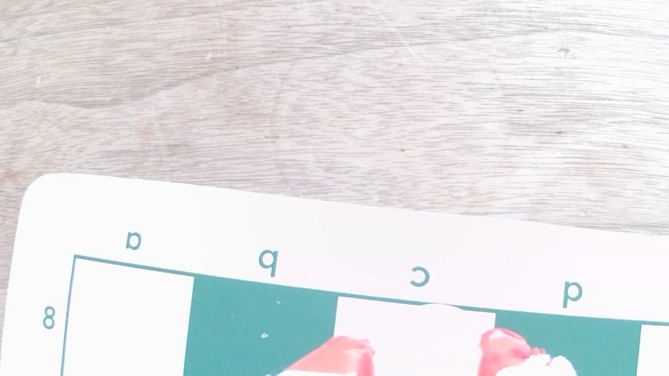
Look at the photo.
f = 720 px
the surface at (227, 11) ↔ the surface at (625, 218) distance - 122 millimetres
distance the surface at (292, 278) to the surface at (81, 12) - 109 millimetres
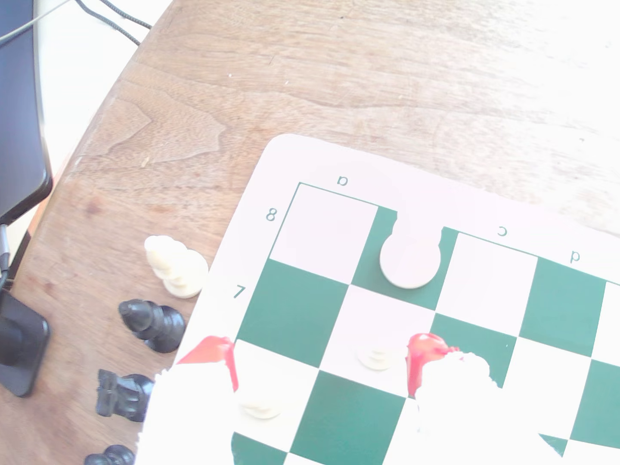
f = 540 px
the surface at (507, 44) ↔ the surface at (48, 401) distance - 308 millimetres
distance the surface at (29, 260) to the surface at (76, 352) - 61 millimetres
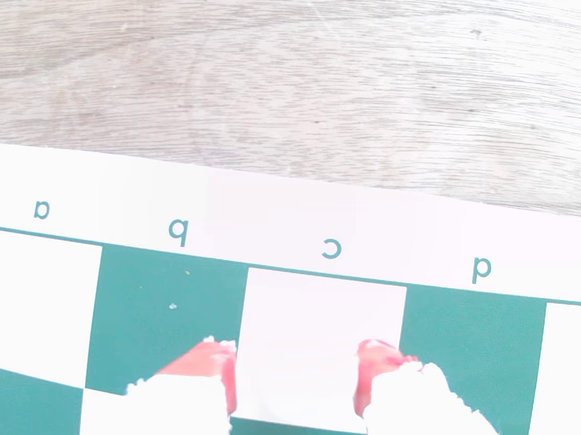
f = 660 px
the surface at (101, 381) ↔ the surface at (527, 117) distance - 129 millimetres
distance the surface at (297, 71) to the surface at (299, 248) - 46 millimetres
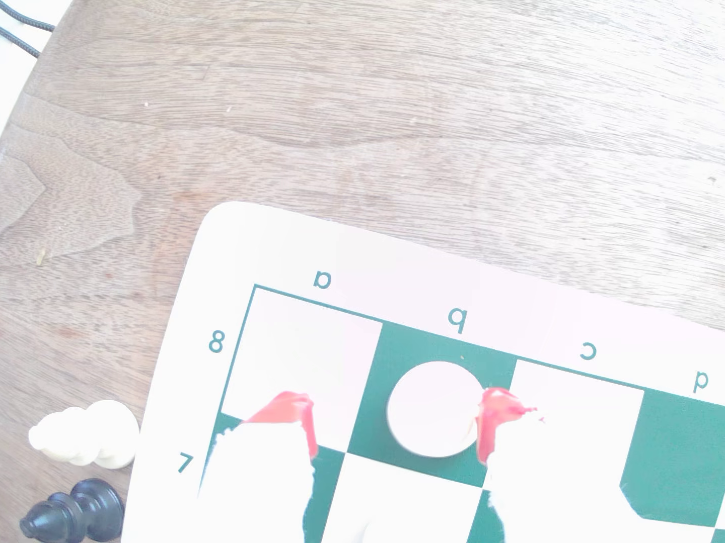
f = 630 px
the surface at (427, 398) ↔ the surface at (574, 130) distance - 91 millimetres
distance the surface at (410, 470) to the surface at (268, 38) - 142 millimetres
